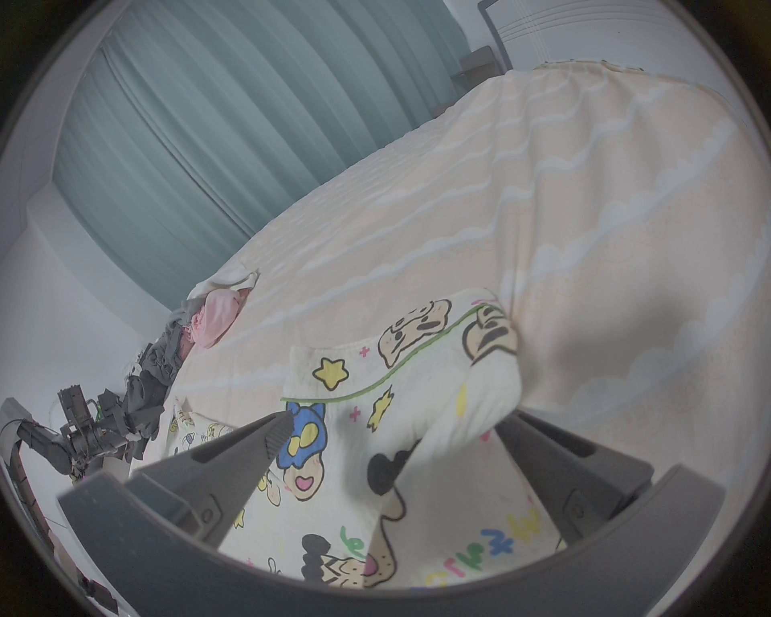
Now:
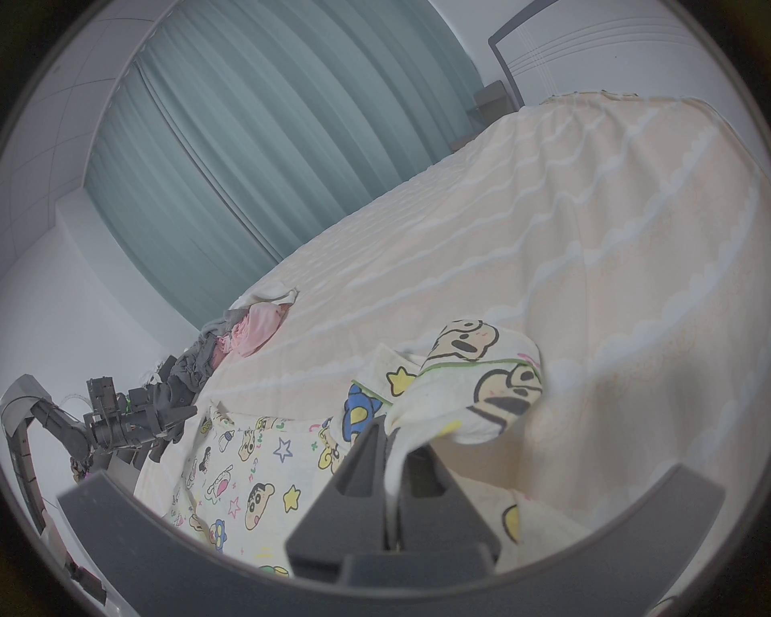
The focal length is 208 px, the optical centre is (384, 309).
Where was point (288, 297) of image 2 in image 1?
[248, 280]
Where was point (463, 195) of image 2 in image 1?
[435, 162]
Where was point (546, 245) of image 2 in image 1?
[530, 226]
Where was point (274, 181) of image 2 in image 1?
[241, 153]
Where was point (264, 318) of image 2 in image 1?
[220, 307]
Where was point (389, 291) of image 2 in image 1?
[340, 278]
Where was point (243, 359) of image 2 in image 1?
[206, 351]
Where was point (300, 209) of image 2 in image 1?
[271, 182]
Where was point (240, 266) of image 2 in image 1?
[211, 246]
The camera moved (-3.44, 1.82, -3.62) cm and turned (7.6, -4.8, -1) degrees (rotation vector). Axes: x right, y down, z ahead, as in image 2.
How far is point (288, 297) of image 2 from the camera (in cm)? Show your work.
In image 1: (248, 280)
Lens distortion: too large to triangulate
Depth: about 47.3 cm
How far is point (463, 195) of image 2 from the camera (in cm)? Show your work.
In image 1: (435, 162)
Lens distortion: too large to triangulate
Depth: about 32.3 cm
